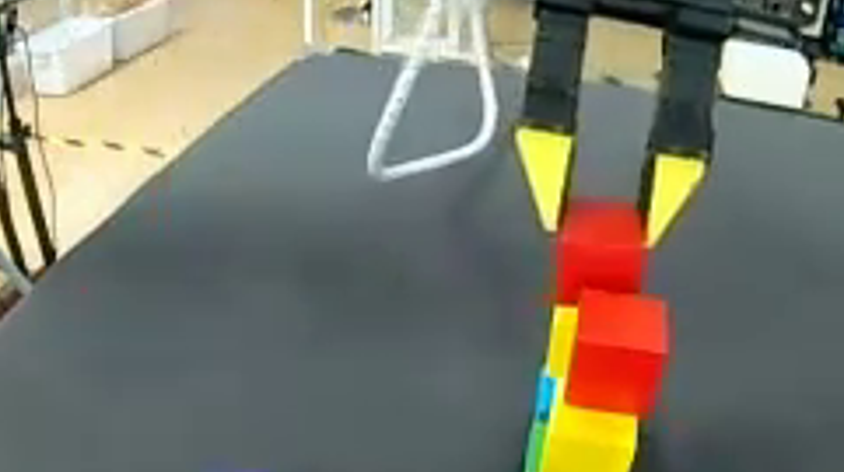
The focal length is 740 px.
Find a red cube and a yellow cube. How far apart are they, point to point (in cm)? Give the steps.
Red cube: pixel (621, 347), depth: about 23.5 cm
Yellow cube: pixel (590, 452), depth: about 24.3 cm
Offset in the image plane: about 3.8 cm
Depth offset = 24.3 - 23.5 = 0.8 cm
Total distance = sqrt(offset in the image plane^2 + depth offset^2) = sqrt(3.8^2 + 0.8^2) = 3.9 cm
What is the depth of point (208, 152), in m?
0.58
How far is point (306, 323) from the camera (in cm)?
41.2
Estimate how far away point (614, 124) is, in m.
0.68
